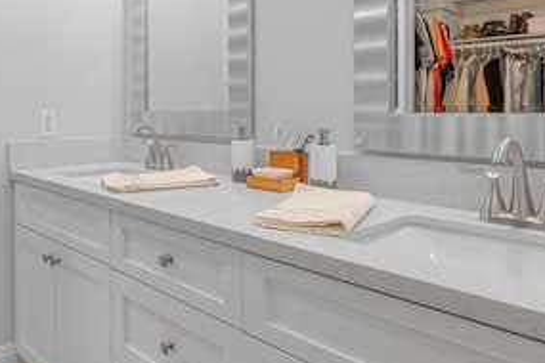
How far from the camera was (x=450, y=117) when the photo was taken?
1408mm

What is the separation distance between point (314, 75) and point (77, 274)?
1.03 metres

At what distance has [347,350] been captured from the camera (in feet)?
3.27

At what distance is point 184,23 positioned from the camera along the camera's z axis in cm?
206

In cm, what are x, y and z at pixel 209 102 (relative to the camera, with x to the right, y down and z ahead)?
(-27, -33, 202)

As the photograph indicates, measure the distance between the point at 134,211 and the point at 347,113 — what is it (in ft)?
2.35

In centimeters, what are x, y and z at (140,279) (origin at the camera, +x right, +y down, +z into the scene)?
(-38, 27, 141)

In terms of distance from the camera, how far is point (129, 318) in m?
1.47

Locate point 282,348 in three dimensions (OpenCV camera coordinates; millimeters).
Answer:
(6, 329, 1090)

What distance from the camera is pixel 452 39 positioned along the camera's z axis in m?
1.39

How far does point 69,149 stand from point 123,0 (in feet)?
2.57

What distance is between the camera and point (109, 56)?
2293 millimetres

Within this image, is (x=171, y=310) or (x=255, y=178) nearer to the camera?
(x=171, y=310)

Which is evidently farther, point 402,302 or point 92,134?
point 92,134

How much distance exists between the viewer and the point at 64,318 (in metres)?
1.74

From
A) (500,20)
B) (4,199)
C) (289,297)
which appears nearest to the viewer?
(289,297)

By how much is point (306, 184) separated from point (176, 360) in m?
0.64

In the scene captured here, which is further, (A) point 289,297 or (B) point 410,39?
(B) point 410,39

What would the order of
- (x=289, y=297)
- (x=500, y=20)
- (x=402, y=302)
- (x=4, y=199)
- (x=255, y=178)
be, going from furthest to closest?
1. (x=4, y=199)
2. (x=255, y=178)
3. (x=500, y=20)
4. (x=289, y=297)
5. (x=402, y=302)

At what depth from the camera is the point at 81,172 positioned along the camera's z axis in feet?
6.82

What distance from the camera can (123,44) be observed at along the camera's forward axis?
2.33m

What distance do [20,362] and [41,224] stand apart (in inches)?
27.4

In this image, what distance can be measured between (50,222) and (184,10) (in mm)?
1031
